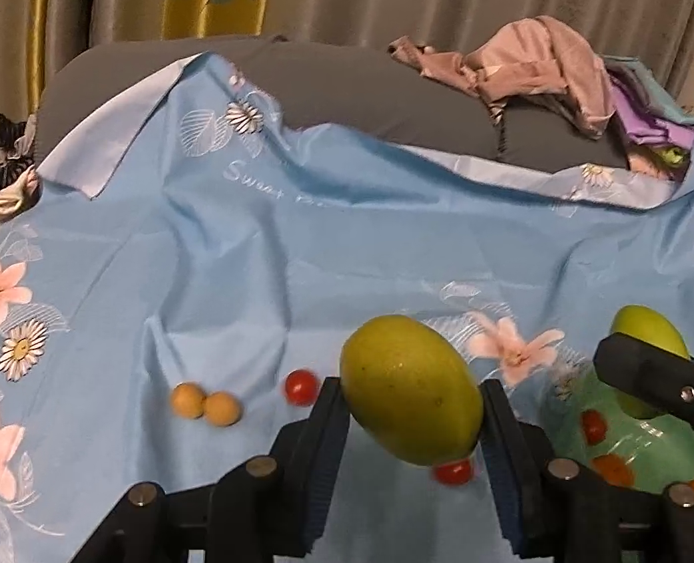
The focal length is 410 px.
<question>How far into the scene is point (505, 405), counting from the camera in mm?</question>
<answer>97</answer>
<question>How far into the scene is point (302, 372), counting from the camera in mm?</question>
<answer>310</answer>
<question>How far into the scene is point (108, 392), counting from the camera in mm?</question>
<answer>283</answer>
<question>How far into the scene is point (113, 93), counting from the camera in mm?</question>
<answer>477</answer>
<question>How far into the scene is point (481, 23), counting from the camera in mm?</question>
<answer>878</answer>
<question>How far into the scene is point (162, 247), counting from the camera in mm?</question>
<answer>426</answer>
<question>Kindly provide the distance between point (108, 392) and point (113, 93). In mm, please.</question>
<answer>430</answer>
